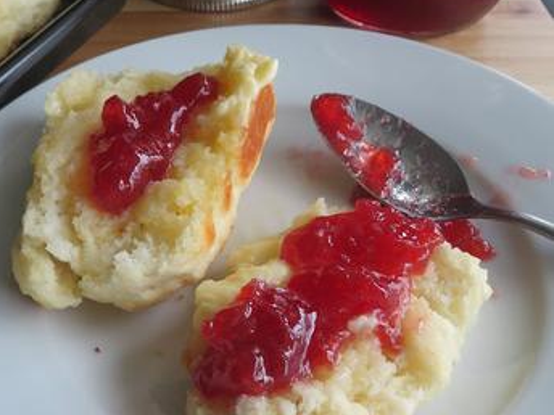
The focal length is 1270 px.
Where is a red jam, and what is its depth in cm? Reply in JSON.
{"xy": [322, 299], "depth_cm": 30.8}
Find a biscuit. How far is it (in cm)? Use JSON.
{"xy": [337, 401], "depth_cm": 29.4}
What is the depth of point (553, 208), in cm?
34.9
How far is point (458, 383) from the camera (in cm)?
31.5
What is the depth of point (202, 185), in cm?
33.9
